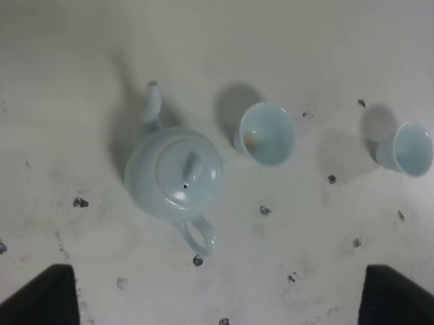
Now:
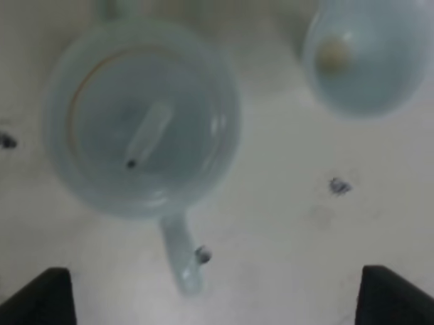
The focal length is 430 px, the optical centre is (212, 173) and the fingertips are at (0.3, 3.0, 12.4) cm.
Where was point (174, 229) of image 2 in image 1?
[200, 222]
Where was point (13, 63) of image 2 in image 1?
[84, 156]
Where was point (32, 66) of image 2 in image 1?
[95, 157]
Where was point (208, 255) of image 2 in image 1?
[201, 259]
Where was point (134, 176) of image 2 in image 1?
[187, 191]
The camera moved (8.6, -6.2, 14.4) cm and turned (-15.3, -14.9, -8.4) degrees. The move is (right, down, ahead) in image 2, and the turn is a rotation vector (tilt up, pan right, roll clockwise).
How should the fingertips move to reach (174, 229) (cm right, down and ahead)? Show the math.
In image 1: (200, 222)
Lens distortion: small
With the camera's turn undone = (200, 222) rotated by (15.3, 14.9, 8.4) degrees = (316, 112)
Shift in x = 316 − 174 = 142 px
Pixels from centre = 316 − 212 = 104 px
Depth = (focal length × move right − pixels from centre × move ahead) / shift = (430 × 8.6 − 104 × 14.4) / 142 = (3698 − 1497.6) / 142 = 2200.4 / 142 = 15.5 cm
Right of the camera = (x − centre x) × depth / focal length = (174 − 212) × 15.5 / 430 = -1.4 cm
Down from the camera = (y − centre y) × depth / focal length = (229 − 173) × 15.5 / 430 = 2.0 cm
From the fingertips = (right, down, depth) − fingertips = (-1.4, 2.0, 15.5) − (0.3, 3.0, 12.4) = (-1.7, -1.0, 3.1) cm
Between the fingers? no
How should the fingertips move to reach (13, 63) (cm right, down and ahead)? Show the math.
In image 1: (84, 156)
Lens distortion: small
With the camera's turn undone = (84, 156) rotated by (15.3, 14.9, 8.4) degrees = (209, 29)
Shift in x = 209 − 13 = 196 px
Pixels from centre = 209 − 212 = -3 px
Depth = (focal length × move right − pixels from centre × move ahead) / shift = (430 × 8.6 − (-3) × 14.4) / 196 = (3698 − (-43.2)) / 196 = 3741.2 / 196 = 19.1 cm
Right of the camera ≈ -8.7 cm
Down from the camera ≈ -4.8 cm
From the fingertips = (right, down, depth) − fingertips = (-8.7, -4.8, 19.1) − (0.3, 3.0, 12.4) = (-9.0, -7.8, 6.7) cm
Between the fingers? no
